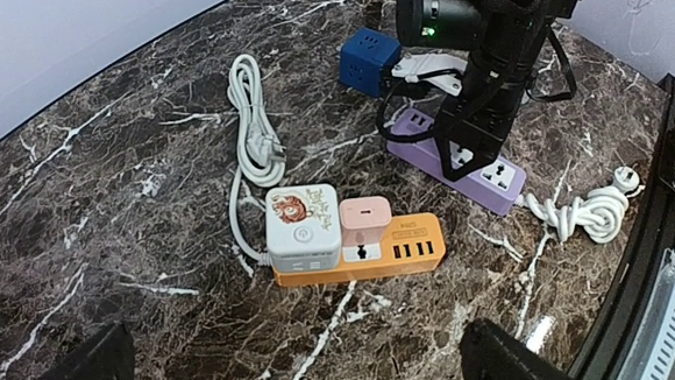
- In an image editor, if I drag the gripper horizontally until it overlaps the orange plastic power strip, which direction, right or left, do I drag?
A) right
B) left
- A
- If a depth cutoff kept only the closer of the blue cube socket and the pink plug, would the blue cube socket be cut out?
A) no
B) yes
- B
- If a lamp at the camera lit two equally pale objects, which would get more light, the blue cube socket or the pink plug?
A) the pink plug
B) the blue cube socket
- A
